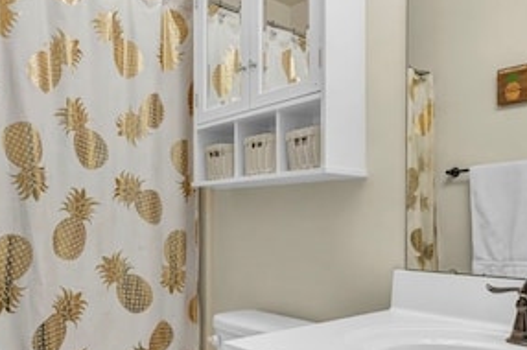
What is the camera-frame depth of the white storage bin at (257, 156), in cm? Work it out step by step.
Opposite edges: (259, 133), (259, 174)
Real size across the line of sight ≈ 11.8 cm
Apparent size = 174 − 133 = 41 px
Focal length ≈ 500 px
Depth = focal length × real size ÷ apparent size = 500 × 11.8 ÷ 41 = 143.9 cm
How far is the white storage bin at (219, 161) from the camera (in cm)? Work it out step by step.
Opposite edges: (219, 143), (219, 180)
Real size across the line of sight ≈ 11.8 cm
Apparent size = 180 − 143 = 37 px
Depth = focal length × real size ÷ apparent size = 500 × 11.8 ÷ 37 = 159.5 cm
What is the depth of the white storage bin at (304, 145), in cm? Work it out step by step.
Opposite edges: (302, 127), (302, 170)
Real size across the line of sight ≈ 11.1 cm
Apparent size = 170 − 127 = 43 px
Depth = focal length × real size ÷ apparent size = 500 × 11.1 ÷ 43 = 129.1 cm
